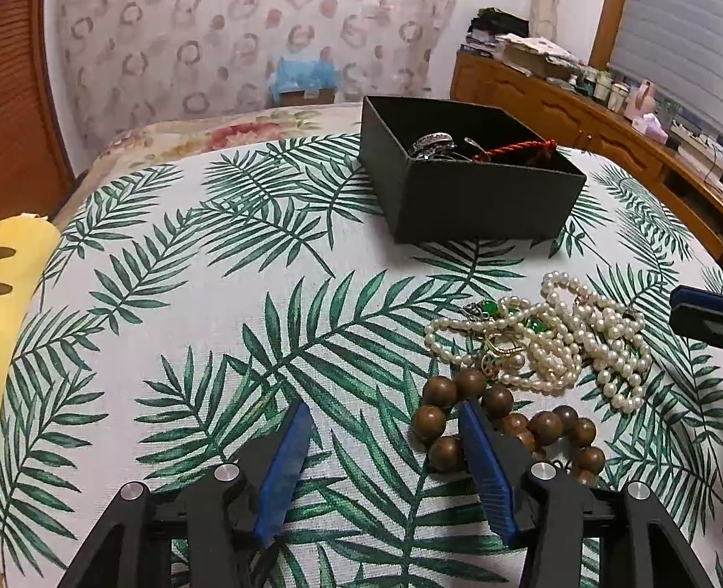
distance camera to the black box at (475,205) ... 0.186 m.
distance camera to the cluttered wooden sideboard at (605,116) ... 1.002 m.
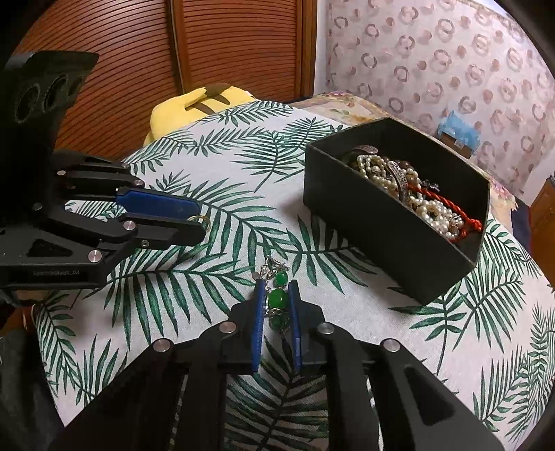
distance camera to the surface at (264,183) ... 0.196 m.
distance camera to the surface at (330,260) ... 0.144 m.
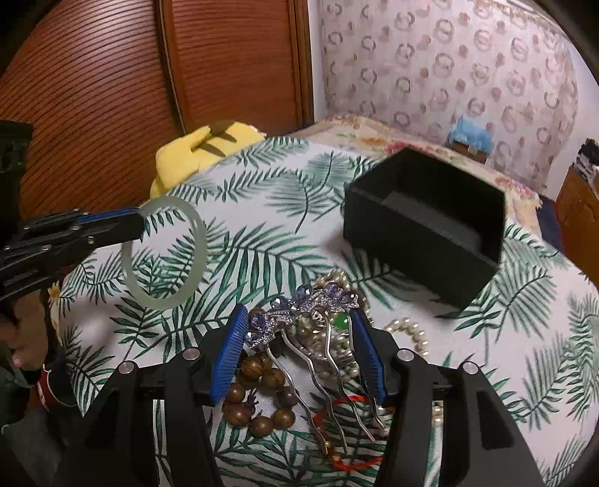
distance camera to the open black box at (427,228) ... 0.133 m.
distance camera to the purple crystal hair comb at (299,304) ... 0.137 m.
